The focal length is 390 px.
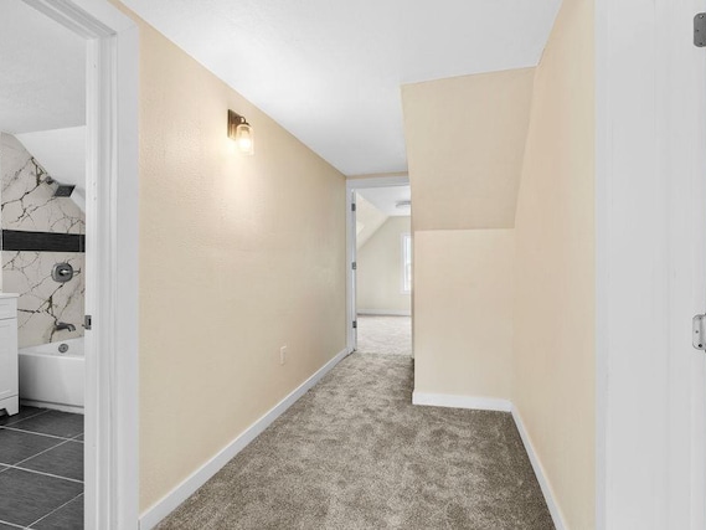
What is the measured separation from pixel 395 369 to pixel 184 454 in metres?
2.39

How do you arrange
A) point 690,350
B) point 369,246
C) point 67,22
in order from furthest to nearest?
point 369,246 → point 67,22 → point 690,350

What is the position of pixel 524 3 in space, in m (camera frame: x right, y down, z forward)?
(0.64, -0.98, 1.43)

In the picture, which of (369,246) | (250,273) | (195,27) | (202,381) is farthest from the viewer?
(369,246)

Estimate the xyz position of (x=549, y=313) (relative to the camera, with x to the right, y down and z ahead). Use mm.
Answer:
(870, 215, 1687)

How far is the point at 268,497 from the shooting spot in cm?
175

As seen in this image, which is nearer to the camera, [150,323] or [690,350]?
[690,350]

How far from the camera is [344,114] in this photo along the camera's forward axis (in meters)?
2.54

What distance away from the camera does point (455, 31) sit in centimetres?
163

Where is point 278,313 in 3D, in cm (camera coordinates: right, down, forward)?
(-52, 34, 272)

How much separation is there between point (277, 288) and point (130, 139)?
1400 millimetres

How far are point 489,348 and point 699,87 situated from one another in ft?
7.19

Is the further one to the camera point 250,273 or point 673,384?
point 250,273

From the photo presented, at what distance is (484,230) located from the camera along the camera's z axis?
2778mm

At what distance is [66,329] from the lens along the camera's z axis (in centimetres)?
354

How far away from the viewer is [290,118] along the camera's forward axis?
103 inches

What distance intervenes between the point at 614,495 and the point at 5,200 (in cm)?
416

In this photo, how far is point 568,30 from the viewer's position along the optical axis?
136 centimetres

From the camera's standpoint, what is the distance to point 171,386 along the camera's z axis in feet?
5.70

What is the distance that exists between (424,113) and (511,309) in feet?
4.93

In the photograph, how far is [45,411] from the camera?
2.90 meters

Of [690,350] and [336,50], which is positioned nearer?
[690,350]

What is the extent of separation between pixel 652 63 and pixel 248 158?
1.96m
